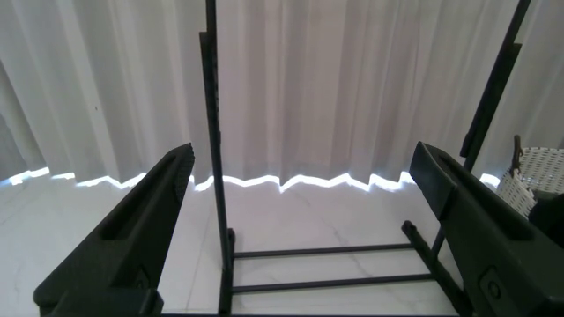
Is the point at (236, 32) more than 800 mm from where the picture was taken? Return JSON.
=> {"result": true}
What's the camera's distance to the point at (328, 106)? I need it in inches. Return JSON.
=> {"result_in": 50.1}
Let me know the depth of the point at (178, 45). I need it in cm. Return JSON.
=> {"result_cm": 110.3}
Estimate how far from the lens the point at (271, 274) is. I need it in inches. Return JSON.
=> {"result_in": 38.3}
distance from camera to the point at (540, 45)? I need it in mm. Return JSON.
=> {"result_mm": 1227}
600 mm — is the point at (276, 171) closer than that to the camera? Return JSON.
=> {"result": false}
